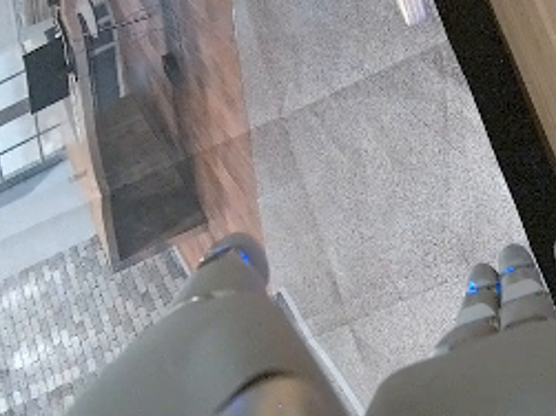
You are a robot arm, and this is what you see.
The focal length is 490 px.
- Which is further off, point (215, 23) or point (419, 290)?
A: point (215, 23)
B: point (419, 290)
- A
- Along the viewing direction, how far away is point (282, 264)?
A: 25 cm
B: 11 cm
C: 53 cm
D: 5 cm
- C
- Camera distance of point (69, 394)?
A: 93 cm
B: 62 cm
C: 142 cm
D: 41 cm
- B
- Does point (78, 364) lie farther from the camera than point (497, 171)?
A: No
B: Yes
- B
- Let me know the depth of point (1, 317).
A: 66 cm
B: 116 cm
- A
